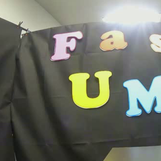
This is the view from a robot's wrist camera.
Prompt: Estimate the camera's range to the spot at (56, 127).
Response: Somewhere near 110.3 cm.

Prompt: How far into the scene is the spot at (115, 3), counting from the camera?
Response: Maybe 246.6 cm.

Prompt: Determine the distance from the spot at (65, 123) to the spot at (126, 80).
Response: Roughly 56.7 cm.

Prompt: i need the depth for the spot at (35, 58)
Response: Depth: 135.6 cm.

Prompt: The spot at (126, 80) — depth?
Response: Roughly 115.2 cm from the viewpoint.

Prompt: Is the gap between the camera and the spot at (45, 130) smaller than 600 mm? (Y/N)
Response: N

